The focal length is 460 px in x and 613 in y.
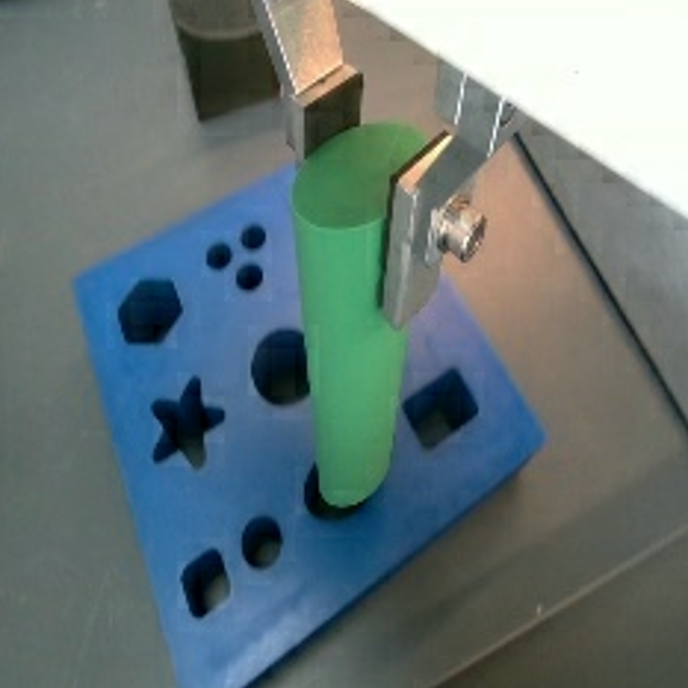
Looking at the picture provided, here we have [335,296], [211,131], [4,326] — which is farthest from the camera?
[211,131]

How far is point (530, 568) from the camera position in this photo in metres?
0.30

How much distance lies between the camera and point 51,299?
1.202 ft

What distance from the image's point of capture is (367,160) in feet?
0.45

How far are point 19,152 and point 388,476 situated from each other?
0.41m

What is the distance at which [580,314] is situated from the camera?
377mm

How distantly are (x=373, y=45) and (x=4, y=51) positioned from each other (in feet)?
1.29

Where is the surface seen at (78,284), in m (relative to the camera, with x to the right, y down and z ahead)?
(-0.183, -0.031, 0.313)

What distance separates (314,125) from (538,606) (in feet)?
0.88

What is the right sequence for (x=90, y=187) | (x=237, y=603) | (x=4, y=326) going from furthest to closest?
(x=90, y=187)
(x=4, y=326)
(x=237, y=603)

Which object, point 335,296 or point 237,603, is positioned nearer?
point 335,296

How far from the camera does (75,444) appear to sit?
32.1 cm

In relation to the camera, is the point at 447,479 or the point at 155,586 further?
the point at 447,479

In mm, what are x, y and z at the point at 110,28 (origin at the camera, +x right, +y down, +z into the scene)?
(-256, -260, 501)

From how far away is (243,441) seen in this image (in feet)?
0.90

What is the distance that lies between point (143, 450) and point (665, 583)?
1.008 ft

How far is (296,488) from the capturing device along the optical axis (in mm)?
265

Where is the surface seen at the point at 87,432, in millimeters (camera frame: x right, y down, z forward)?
(-184, 48, 325)

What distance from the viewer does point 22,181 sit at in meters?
0.41

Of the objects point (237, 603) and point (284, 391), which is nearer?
point (237, 603)

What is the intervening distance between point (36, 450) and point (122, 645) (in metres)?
0.12

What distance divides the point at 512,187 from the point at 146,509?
0.36m

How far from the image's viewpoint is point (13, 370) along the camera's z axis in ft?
1.12
